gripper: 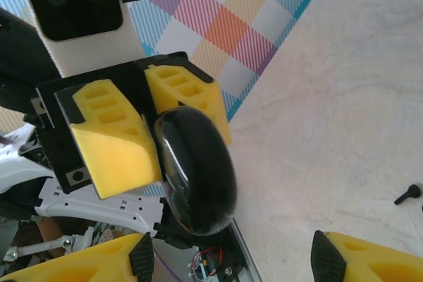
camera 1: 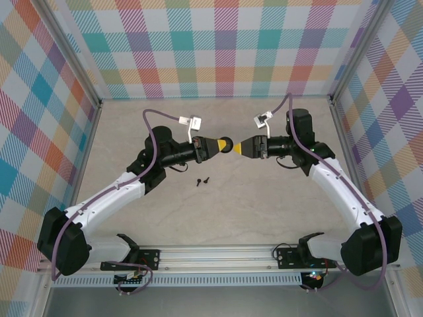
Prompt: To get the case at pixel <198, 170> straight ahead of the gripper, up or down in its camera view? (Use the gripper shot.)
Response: up

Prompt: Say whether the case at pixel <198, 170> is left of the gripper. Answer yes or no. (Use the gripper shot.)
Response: yes

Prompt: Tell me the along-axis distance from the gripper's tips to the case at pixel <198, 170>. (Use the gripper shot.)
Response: 0.008 metres

